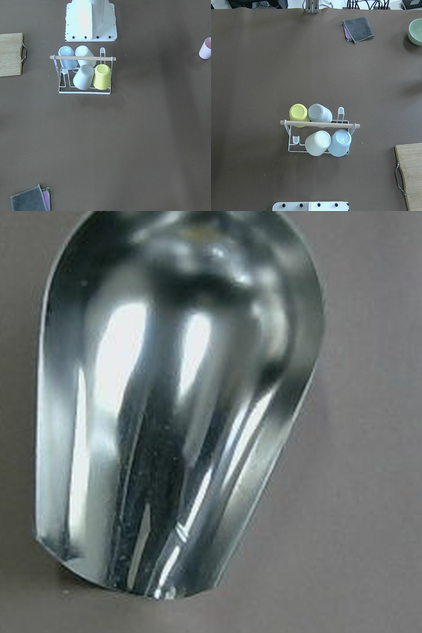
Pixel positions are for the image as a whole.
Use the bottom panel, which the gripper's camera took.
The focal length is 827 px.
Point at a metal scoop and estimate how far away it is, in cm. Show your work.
Location: (167, 429)
Endpoints: (42, 320), (320, 345)
Size in the image = √((320 - 42)² + (345 - 320)²) = 279 px
Physical size ≈ 9.6 cm
Depth = focal length · physical size / size in the image = 827 · 9.6 / 279 = 28.5 cm
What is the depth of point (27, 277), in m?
0.33
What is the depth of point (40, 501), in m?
0.29
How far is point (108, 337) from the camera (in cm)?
29.1
